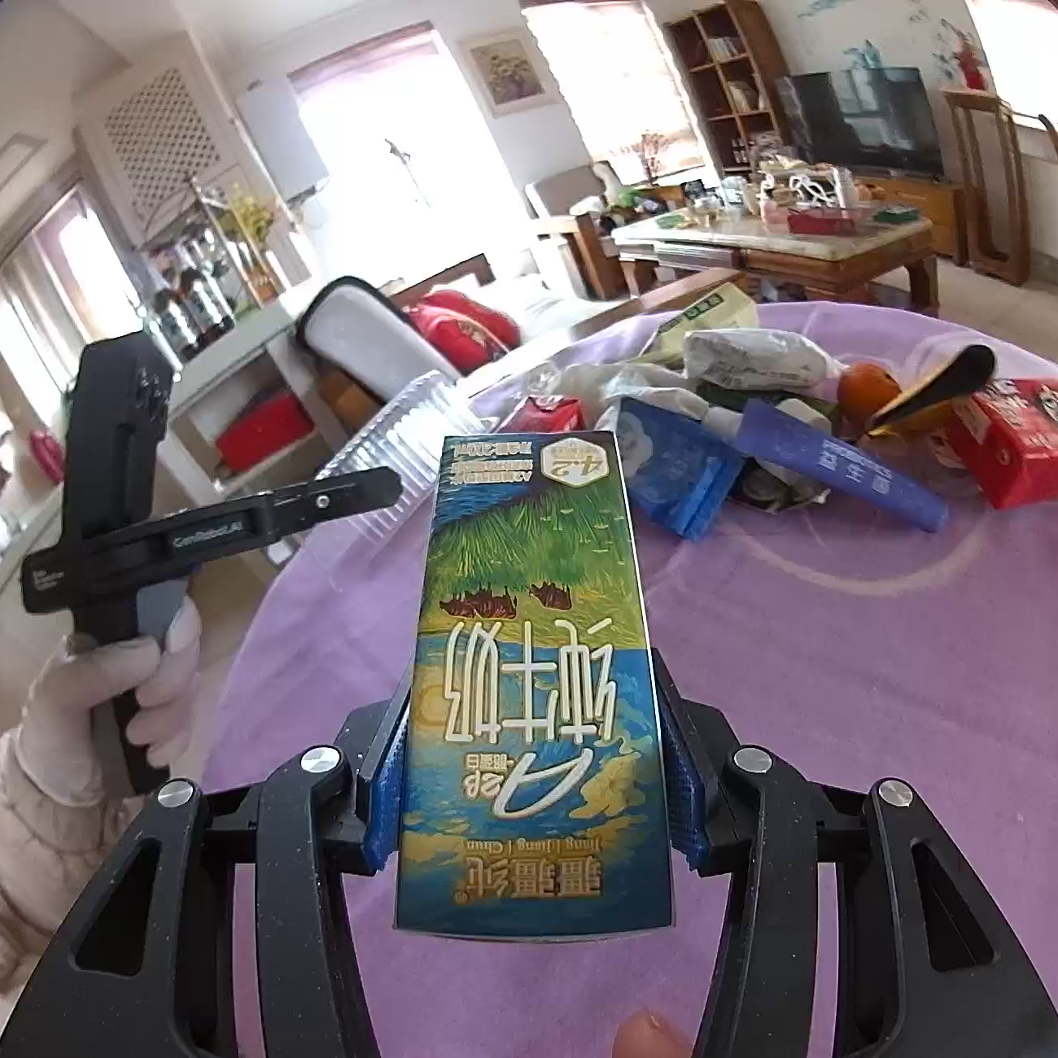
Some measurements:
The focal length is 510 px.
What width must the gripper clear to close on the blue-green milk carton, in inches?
1.9
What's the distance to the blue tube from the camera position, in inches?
8.4
